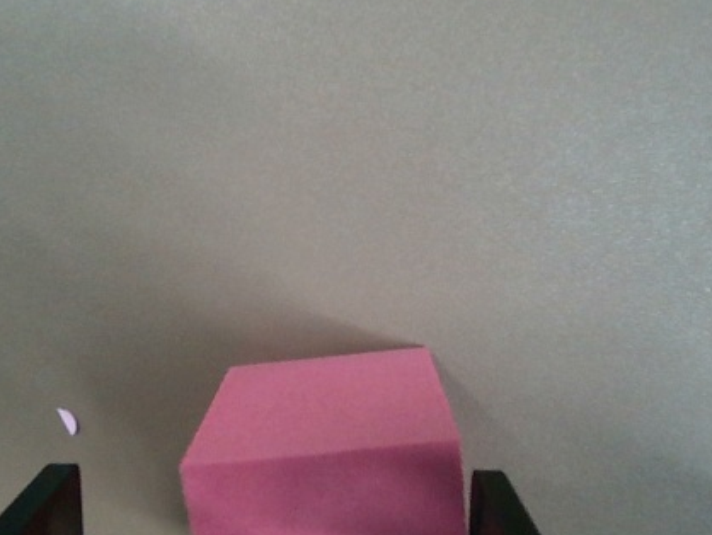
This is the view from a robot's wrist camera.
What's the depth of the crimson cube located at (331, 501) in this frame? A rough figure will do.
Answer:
Approximately 14 centimetres.
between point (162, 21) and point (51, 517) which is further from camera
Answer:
Point (162, 21).
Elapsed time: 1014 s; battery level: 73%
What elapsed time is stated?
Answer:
1014 s
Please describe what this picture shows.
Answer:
The picture shows a pink block on a plain greyish surface, with a small pale fragment to its left and two dark gripper fingers at the bottom edge.
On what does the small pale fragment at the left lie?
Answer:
On a plain greyish surface
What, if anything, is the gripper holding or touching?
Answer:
The gripper does not appear to be holding anything, although a pink block is positioned between its fingers.
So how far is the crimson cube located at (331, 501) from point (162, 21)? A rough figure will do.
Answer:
Approximately 13 centimetres.
